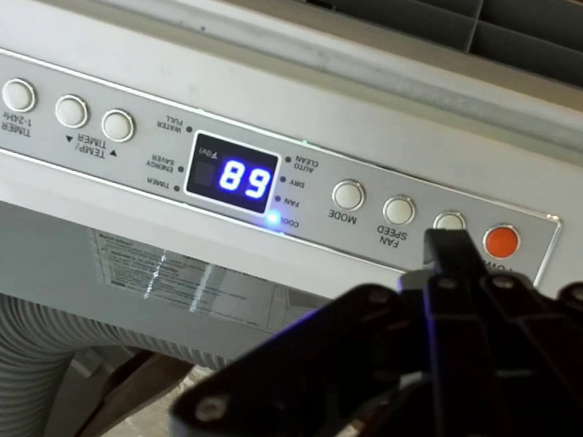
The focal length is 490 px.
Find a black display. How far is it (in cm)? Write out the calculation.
Location: (234, 169)
Edges: (191, 162), (272, 185)
Size in pixels = sqrt((272 - 191)^2 + (185 - 162)^2) = 84 px
True size: about 4.1 cm
Distance = focal length * true size / size in pixels = 490 * 4.1 / 84 = 23.9 cm
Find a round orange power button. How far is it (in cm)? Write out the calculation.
Location: (502, 236)
Edges: (484, 241), (519, 241)
Size in pixels = 519 - 484 = 35 px
True size: about 1.7 cm
Distance = focal length * true size / size in pixels = 490 * 1.7 / 35 = 23.8 cm
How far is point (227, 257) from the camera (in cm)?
24.9
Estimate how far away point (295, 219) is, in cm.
24.2
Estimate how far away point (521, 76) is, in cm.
25.0
